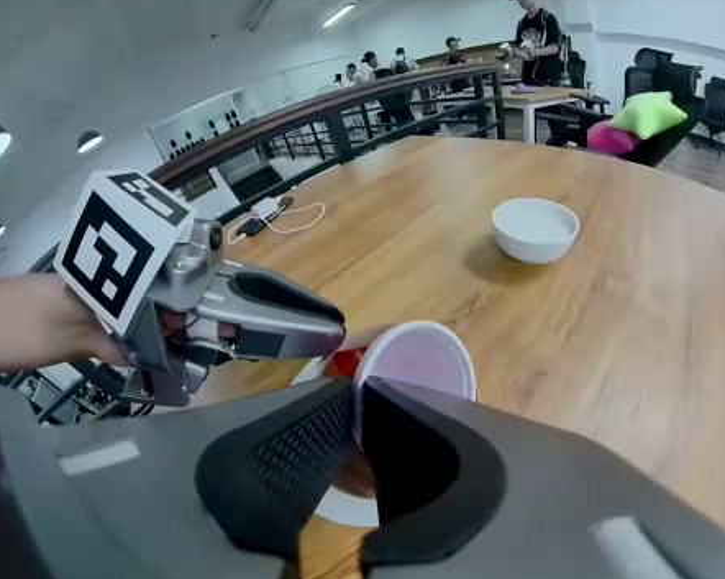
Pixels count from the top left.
How much more distant than the surface at (222, 340) is the surface at (296, 273)? 22.3 cm.
From the camera, how far is the surface at (551, 414)? 15.3 cm.
Can you see a bowl? Yes.
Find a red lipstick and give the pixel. I can't see the red lipstick here.
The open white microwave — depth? No open white microwave in view, so I can't say.
